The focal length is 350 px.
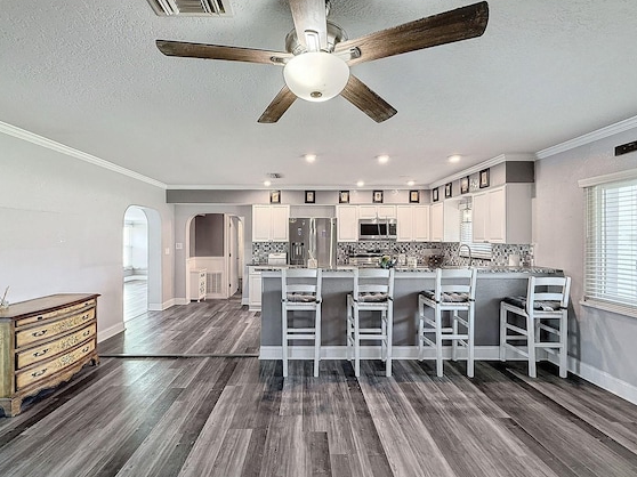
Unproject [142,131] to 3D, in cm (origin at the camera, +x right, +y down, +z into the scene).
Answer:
(-170, -103, 336)

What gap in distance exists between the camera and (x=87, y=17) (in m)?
1.60

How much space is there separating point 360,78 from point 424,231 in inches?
202

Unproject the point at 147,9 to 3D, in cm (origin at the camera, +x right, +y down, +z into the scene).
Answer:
(-77, -103, 156)

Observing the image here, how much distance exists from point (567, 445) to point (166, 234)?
657 cm

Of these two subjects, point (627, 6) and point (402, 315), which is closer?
point (627, 6)

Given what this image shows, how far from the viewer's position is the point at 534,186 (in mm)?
4475

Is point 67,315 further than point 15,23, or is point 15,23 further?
point 67,315

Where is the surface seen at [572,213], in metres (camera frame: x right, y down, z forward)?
(2.71, -0.26, 3.87)

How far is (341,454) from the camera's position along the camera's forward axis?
92.2 inches

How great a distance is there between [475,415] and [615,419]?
109 centimetres

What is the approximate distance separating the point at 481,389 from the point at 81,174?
200 inches

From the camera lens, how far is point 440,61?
6.75 ft

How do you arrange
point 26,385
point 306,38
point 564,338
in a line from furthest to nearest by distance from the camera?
point 564,338 > point 26,385 > point 306,38

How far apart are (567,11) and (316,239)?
5.55 m

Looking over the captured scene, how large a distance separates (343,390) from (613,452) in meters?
1.97

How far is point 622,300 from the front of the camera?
331cm

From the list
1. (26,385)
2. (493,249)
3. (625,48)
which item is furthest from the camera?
(493,249)

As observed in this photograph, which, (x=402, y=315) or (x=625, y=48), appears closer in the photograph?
(x=625, y=48)

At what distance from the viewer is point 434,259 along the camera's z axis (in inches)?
274

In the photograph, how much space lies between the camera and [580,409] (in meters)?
3.04

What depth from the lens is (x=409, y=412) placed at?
2.93 m

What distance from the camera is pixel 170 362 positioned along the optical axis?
13.2 feet
